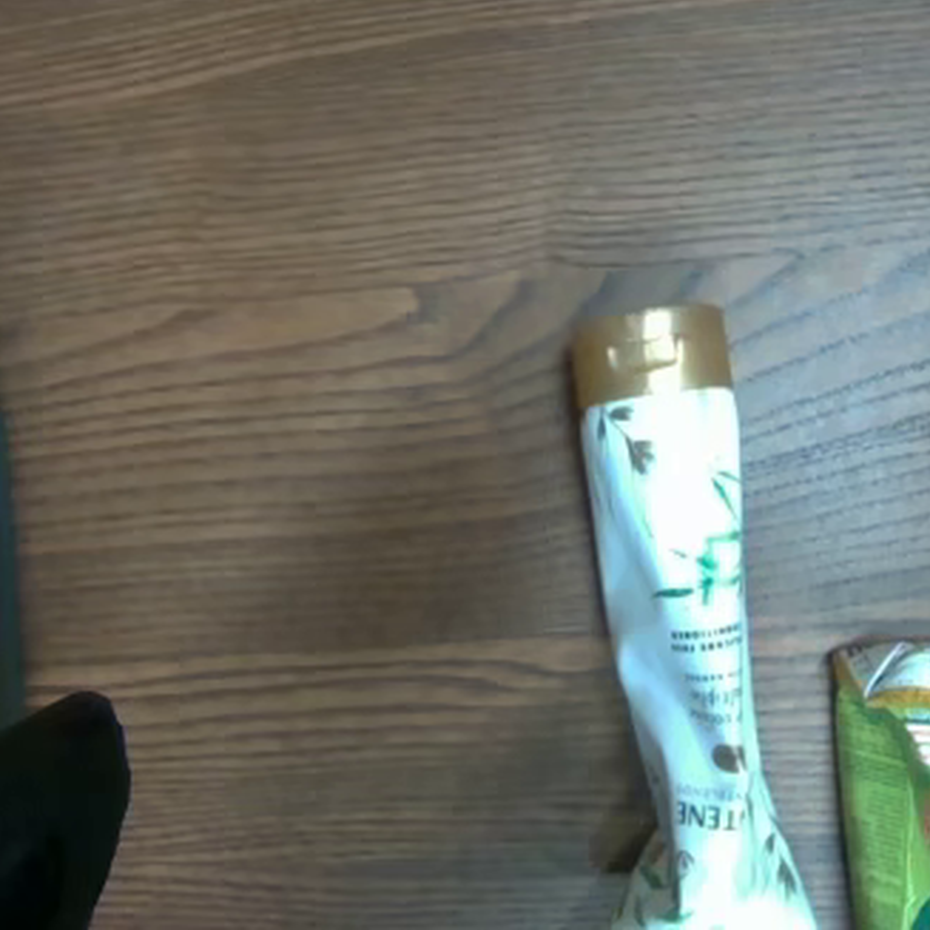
Ignoring left-right and up-down, how far ahead of the fingers along the approach axis is the gold cap near (649, 351)? In mm, please.
Answer: 178
How far across, left or right, is the gold cap near (649, 351) from the jaws? In mm, please. Positive means right.
Answer: +17
What distance is the tube near (718, 877) from the robot's fingertips? In mm, please.
Answer: 180
